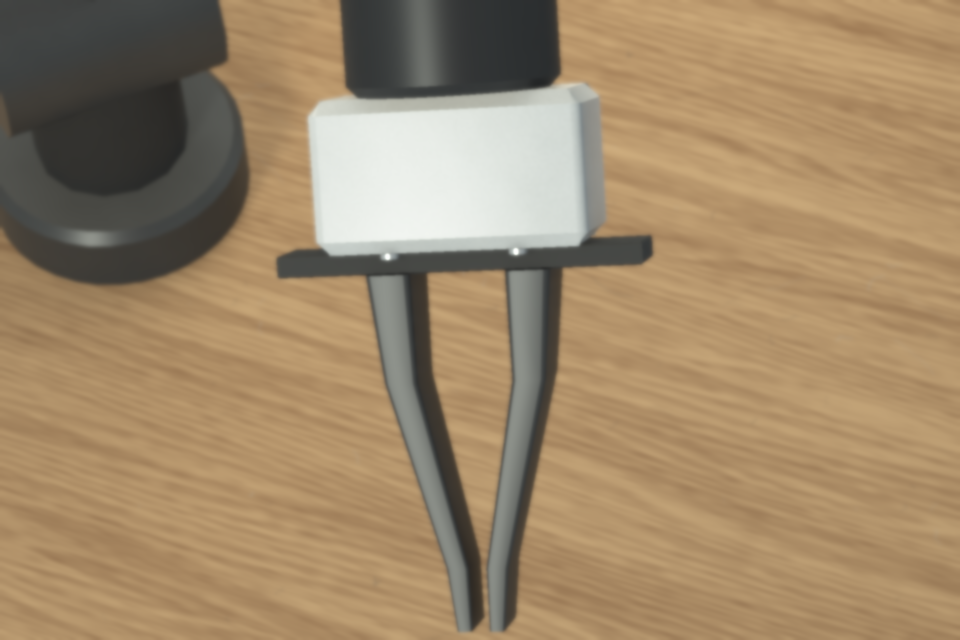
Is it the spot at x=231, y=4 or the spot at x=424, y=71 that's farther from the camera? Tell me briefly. Looks like the spot at x=231, y=4.
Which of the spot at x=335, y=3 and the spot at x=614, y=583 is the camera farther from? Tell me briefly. The spot at x=335, y=3, I'd say.
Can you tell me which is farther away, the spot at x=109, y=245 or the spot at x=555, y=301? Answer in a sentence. The spot at x=109, y=245 is further away.
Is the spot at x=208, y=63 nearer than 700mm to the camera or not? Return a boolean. false
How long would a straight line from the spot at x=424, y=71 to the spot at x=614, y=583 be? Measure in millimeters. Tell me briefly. Approximately 412mm.
